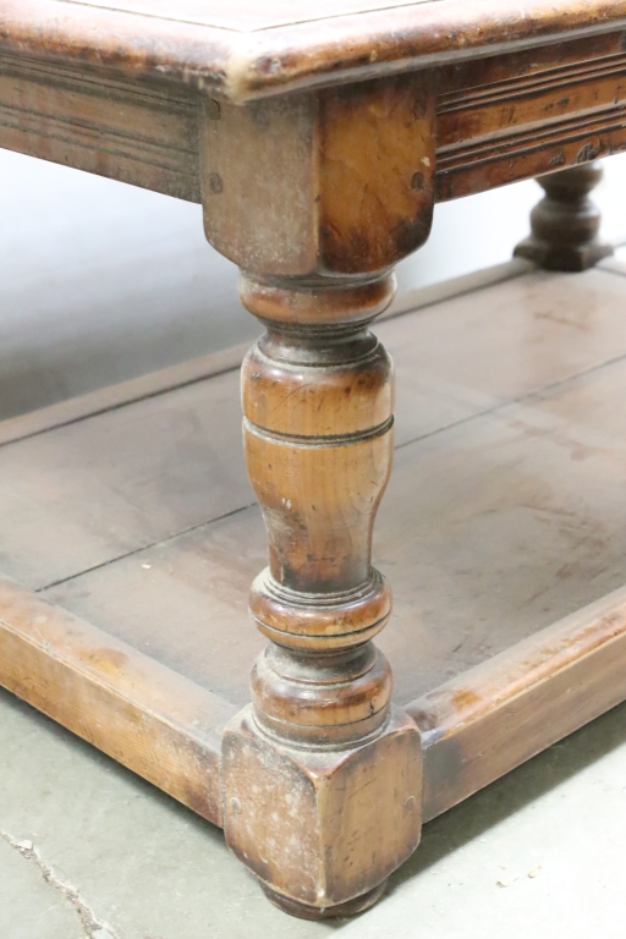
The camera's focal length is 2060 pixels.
Measured end to end, the turned table leg at column 318, row 476 is approximately 15.7 inches.
From the image, the width of the turned table leg at column 318, row 476 is estimated at 2.6 inches.
The range from the camera to the turned table leg at column 318, row 476 is 39.0 inches.
